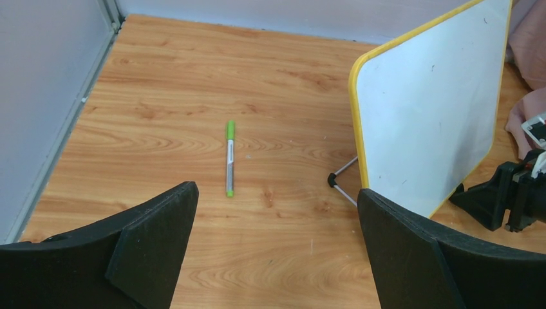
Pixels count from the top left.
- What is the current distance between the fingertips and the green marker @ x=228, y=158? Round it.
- 31 centimeters.
